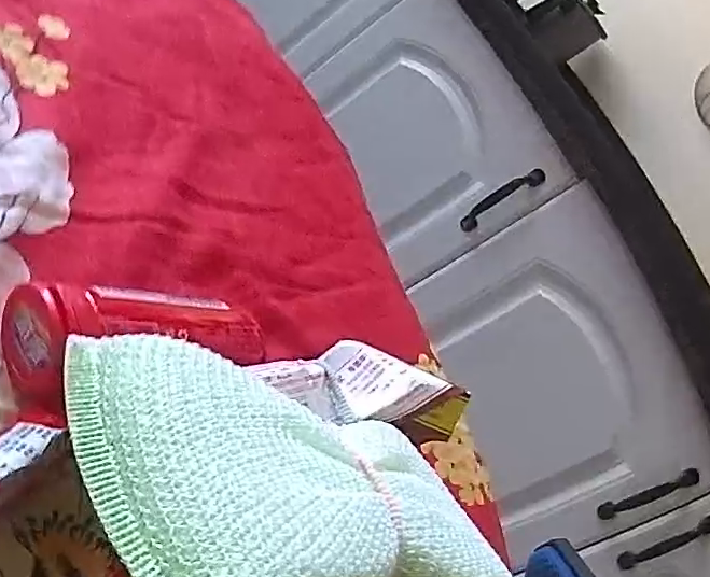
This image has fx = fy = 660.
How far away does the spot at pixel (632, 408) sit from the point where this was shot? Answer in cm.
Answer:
70.9 centimeters
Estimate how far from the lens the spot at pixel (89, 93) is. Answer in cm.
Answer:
27.0 centimeters
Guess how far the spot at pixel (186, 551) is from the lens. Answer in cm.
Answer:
9.8 centimeters
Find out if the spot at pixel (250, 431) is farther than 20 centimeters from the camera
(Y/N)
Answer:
N
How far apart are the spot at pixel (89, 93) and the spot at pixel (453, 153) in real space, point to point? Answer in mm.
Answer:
663 millimeters
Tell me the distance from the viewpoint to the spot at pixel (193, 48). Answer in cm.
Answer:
37.1 centimeters
